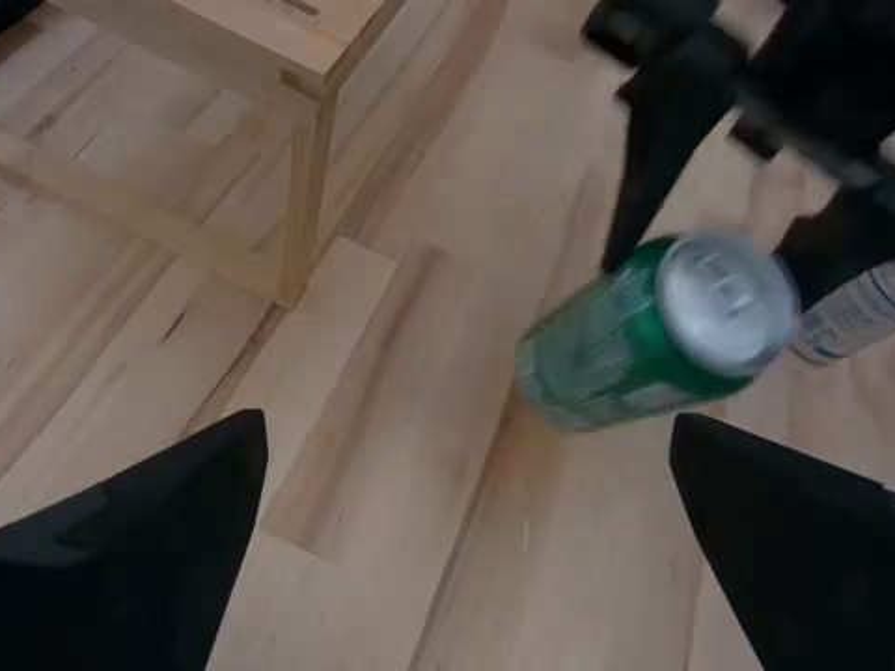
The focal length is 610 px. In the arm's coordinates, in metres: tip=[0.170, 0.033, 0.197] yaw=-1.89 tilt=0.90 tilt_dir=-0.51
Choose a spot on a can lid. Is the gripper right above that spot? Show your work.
Can lid: at (726, 289)
Spot straight below the gripper: (349, 598)
Error right in the image ~ 0.103 m
Error up in the image ~ 0.080 m
Image right, in the arm's axes = (cos(yaw), sin(yaw)) = (cos(-1.89), sin(-1.89)) = (-0.314, -0.949)
Image up, in the arm's axes = (-sin(yaw), cos(yaw)) = (0.949, -0.314)
Move = error right * image right + error up * image up = 0.103 * (-0.314, -0.949) + 0.080 * (0.949, -0.314) = (0.044, -0.123) m
New position = tip + move = (0.170, 0.033) + (0.044, -0.123) = (0.214, -0.090) m
Length of the move = sqrt(0.044**2 + (-0.123)**2) = 0.131 m
Lined up (within 0.02 m)? 0.131 >= 0.02, so no
